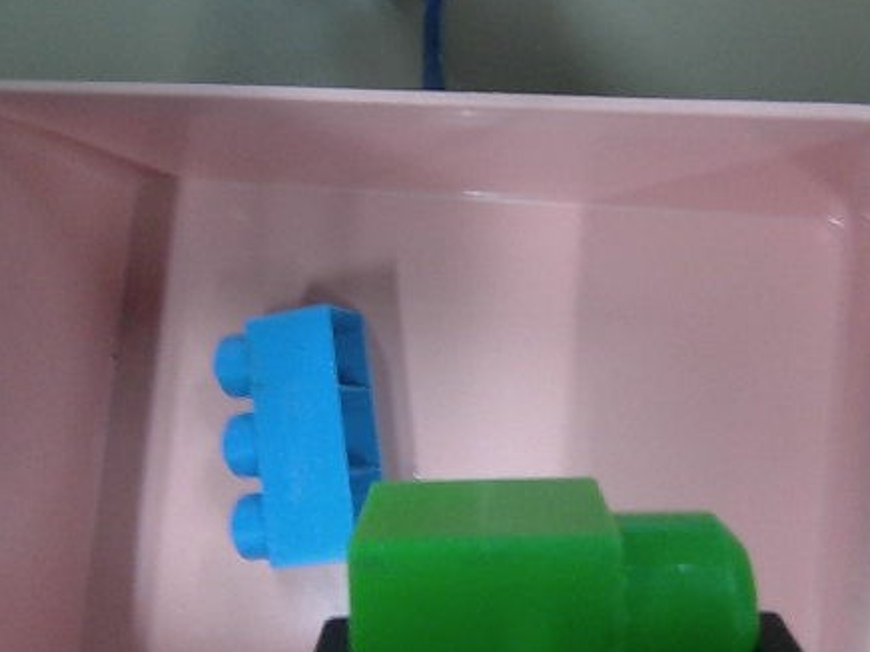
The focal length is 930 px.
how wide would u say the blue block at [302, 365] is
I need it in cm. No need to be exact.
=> Approximately 6 centimetres
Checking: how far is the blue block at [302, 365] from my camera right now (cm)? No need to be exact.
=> Approximately 35 centimetres
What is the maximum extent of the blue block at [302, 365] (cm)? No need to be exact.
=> Approximately 9 centimetres
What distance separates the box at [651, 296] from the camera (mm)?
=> Approximately 348 millimetres
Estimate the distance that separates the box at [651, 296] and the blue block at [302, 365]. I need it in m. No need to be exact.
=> Approximately 0.13 metres
